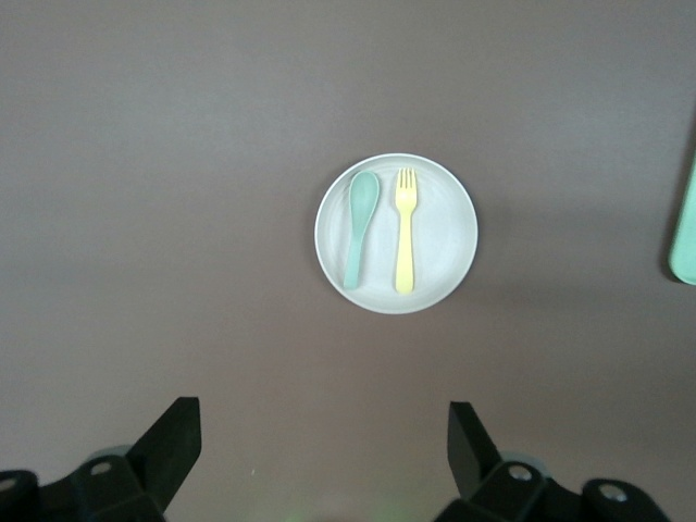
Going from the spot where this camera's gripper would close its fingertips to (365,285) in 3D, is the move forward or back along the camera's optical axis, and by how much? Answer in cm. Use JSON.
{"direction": "forward", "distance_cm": 39.2}

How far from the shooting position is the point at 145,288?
577 mm

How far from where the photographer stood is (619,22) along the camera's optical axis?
1.544ft

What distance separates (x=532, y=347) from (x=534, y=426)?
12.3 centimetres

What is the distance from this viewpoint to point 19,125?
1.746ft

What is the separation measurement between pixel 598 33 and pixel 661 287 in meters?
0.32

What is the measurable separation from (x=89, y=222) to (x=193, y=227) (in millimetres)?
141

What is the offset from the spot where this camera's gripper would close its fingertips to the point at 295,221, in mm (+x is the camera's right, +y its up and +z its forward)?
(-62, 120, 381)

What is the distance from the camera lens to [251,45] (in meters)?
0.50

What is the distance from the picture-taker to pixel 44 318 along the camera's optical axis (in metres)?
0.59

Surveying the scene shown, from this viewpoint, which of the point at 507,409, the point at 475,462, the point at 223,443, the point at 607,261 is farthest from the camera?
the point at 223,443

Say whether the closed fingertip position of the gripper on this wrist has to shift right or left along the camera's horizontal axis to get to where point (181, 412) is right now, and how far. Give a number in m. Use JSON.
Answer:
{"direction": "left", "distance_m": 0.045}

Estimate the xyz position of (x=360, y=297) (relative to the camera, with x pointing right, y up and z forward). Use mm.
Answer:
(12, -41, 552)

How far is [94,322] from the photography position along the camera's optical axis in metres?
0.59

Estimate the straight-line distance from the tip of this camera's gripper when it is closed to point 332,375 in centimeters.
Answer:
44.1

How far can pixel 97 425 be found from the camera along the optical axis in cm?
63.4

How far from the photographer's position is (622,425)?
1.932ft

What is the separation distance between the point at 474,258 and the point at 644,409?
1.073 ft

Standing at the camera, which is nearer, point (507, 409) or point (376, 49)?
point (376, 49)

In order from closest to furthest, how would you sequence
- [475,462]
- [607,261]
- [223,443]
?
[475,462]
[607,261]
[223,443]

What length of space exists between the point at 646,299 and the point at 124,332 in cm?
71.0

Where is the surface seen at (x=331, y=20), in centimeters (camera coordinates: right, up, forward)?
(-2.3, 28.5, 48.5)

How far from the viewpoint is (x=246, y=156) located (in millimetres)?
528

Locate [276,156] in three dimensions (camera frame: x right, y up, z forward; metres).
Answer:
(-0.093, 0.137, 0.527)

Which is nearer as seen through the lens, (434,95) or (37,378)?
(434,95)

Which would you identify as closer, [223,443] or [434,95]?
[434,95]

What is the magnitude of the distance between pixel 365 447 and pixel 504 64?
0.54m
